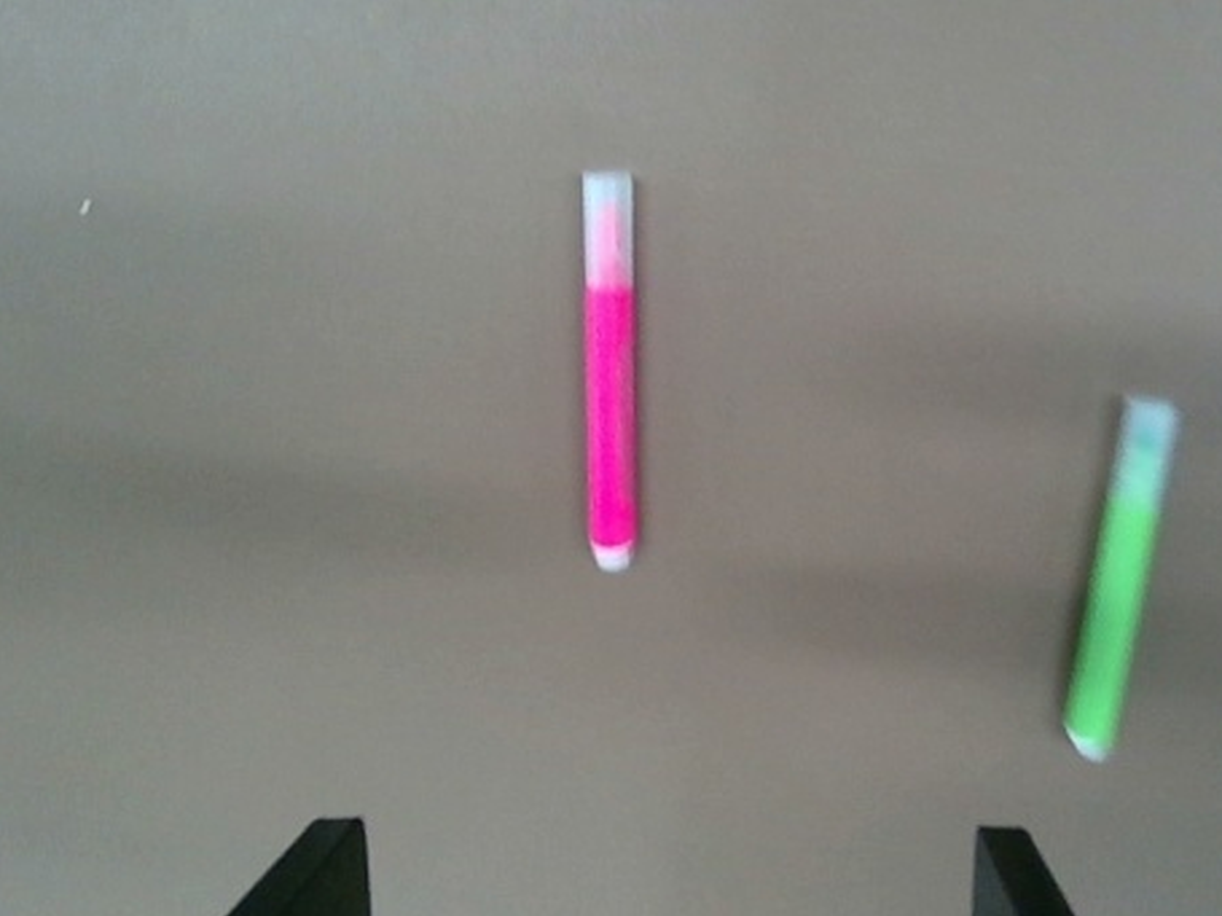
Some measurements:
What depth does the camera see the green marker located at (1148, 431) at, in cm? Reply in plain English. 35.3 cm from the camera.
